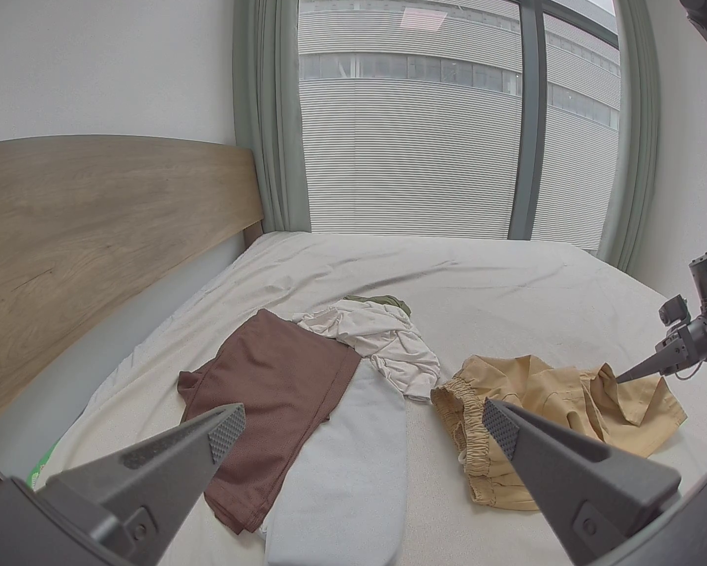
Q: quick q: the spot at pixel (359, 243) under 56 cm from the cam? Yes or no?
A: No.
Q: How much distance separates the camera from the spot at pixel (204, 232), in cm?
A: 82.5 cm.
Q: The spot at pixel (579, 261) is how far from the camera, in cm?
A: 104.4 cm.
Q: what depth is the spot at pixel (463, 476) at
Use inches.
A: 10.9 in.
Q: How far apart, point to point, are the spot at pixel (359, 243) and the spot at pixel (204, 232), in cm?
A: 68.9 cm.
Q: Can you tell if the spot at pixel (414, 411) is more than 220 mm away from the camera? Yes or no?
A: Yes.
